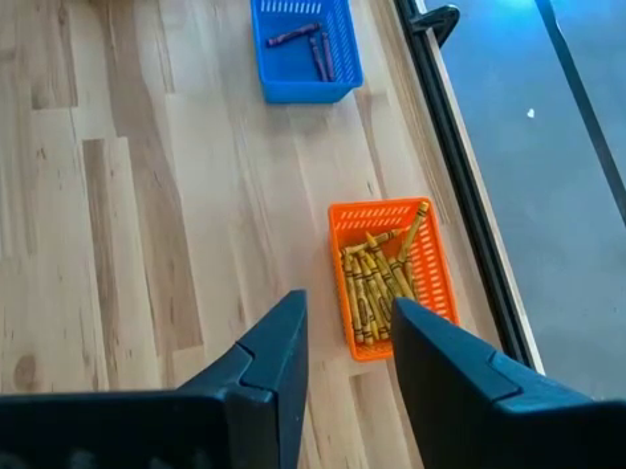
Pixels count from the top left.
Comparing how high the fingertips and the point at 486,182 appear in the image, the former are lower.
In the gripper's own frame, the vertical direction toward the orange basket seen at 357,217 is down.
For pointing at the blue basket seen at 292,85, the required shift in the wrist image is up.
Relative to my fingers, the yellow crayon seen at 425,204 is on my right.
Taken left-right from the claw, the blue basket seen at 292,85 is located 4 cm left.
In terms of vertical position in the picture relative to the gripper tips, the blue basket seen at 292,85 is further up.
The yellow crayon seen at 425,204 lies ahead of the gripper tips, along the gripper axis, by 33 cm.
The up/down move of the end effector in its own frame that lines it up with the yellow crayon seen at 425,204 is 7 cm down.
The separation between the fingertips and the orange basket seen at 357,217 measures 34 cm.
